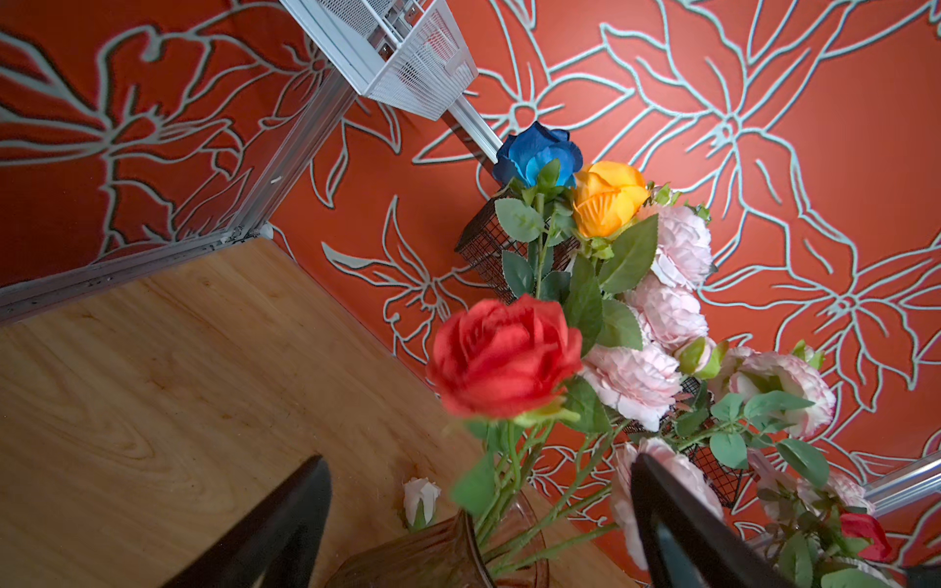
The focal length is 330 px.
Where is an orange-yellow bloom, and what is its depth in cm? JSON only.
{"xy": [612, 192], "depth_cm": 25.7}
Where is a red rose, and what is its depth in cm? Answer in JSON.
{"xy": [860, 525], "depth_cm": 41.5}
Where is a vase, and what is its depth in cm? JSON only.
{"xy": [436, 558], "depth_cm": 27.0}
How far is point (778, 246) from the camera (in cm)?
53.9
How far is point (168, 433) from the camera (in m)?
0.320
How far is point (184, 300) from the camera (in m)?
0.412
